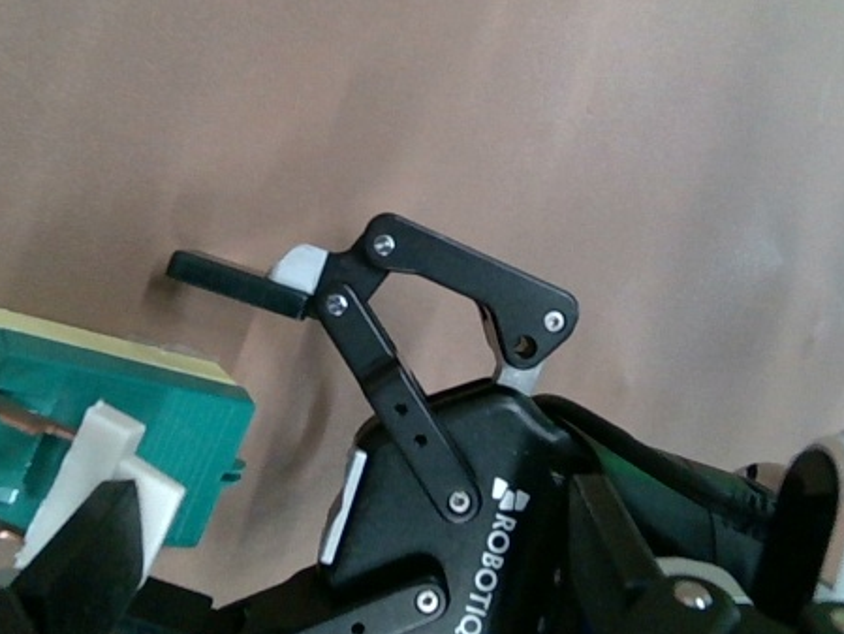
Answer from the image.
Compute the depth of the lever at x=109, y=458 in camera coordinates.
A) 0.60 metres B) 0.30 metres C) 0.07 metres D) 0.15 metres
D
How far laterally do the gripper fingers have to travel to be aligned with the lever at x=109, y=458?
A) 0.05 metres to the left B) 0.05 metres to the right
A
